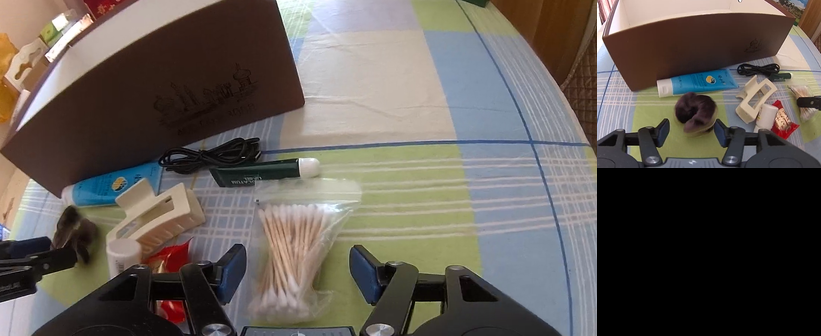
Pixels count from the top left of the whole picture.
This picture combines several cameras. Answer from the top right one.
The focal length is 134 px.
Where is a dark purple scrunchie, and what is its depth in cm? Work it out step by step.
Location: (694, 109)
Edges: (674, 109), (715, 118)
Span in pixels = √((715 - 674)² + (118 - 109)²) = 42 px
True span ≈ 4.8 cm
Distance = focal length × true span / span in pixels = 134 × 4.8 / 42 = 15.3 cm
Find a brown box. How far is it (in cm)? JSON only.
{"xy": [694, 46], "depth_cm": 18.1}
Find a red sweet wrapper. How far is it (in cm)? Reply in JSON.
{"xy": [783, 120], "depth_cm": 16.7}
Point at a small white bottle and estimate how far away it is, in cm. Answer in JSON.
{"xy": [765, 116], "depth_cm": 16.3}
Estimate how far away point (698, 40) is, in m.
0.17
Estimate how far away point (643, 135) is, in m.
0.09
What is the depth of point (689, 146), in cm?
17.6
